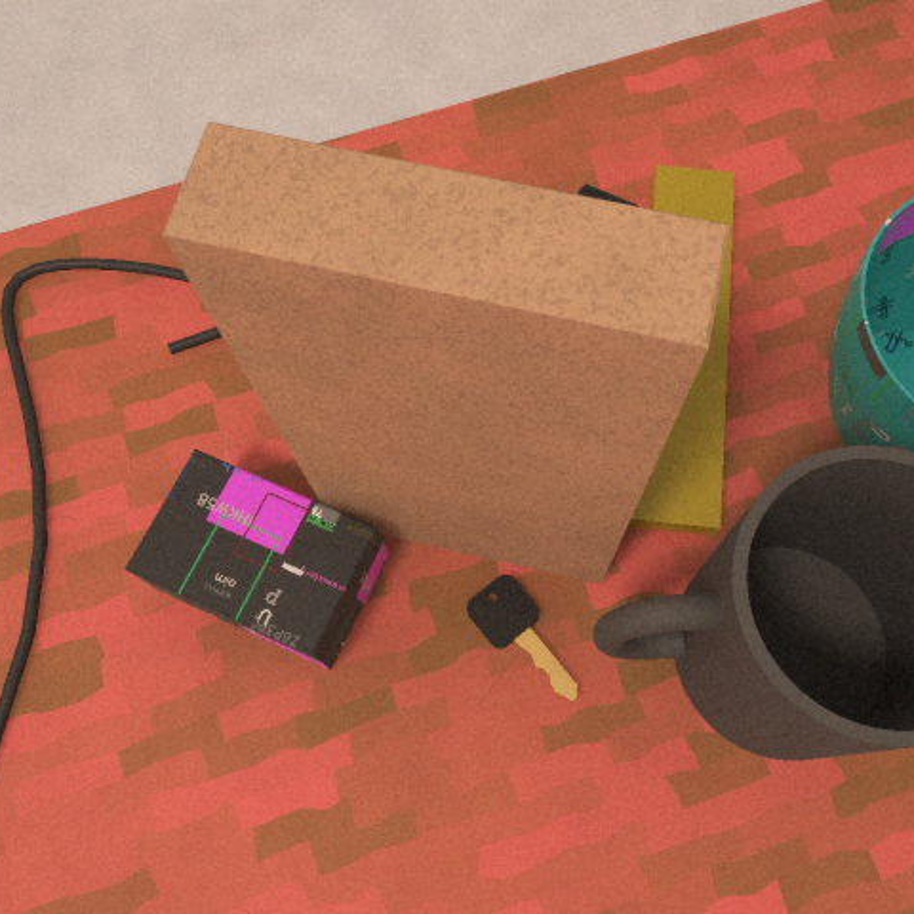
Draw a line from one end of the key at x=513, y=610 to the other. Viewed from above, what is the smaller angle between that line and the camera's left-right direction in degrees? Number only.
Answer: 52
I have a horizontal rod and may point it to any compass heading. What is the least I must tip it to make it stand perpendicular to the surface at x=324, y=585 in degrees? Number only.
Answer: 90
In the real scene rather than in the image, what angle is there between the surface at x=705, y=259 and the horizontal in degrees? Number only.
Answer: 0
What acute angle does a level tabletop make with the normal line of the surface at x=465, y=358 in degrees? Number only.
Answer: 0
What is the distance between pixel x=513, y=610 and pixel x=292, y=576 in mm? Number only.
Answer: 80
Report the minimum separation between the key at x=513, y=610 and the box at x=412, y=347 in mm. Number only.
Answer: 5
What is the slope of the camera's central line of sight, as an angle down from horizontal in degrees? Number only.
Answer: 70
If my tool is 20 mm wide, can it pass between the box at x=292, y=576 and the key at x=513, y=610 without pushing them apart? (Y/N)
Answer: Y
